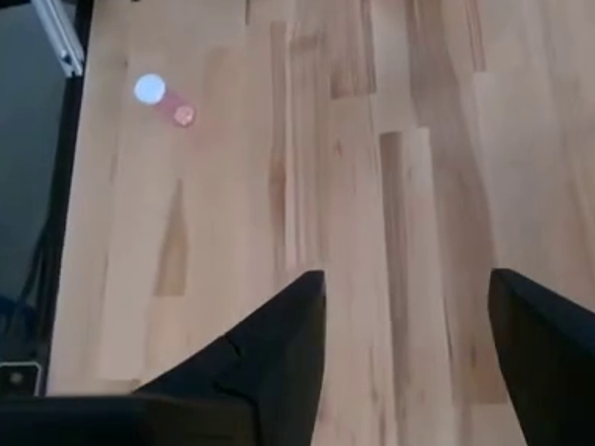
How far must I push the gripper forward so the fingertips line up with the pink bottle?
1: 22 inches 2: 14 inches
-> 2
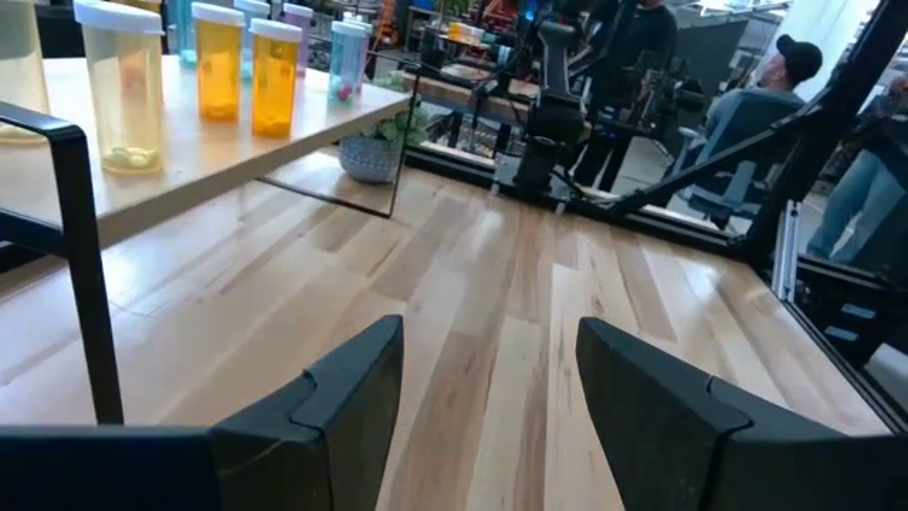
How far must I push the gripper forward so the fingertips line up with the yellow bottle at (275,36)?
1: 4 inches 2: 7 inches
-> 2
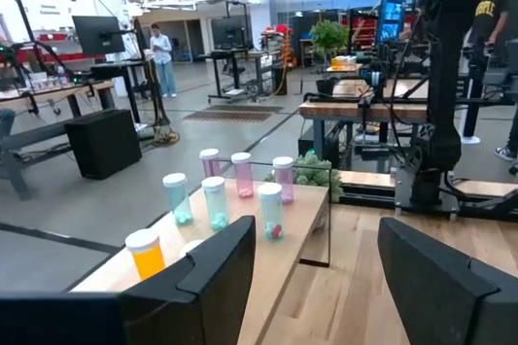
How far must I push the gripper forward so the fingertips line up with the yellow medicine bottle at (142,242)?
1: 10 inches 2: 19 inches 3: 5 inches 4: 36 inches
-> 3
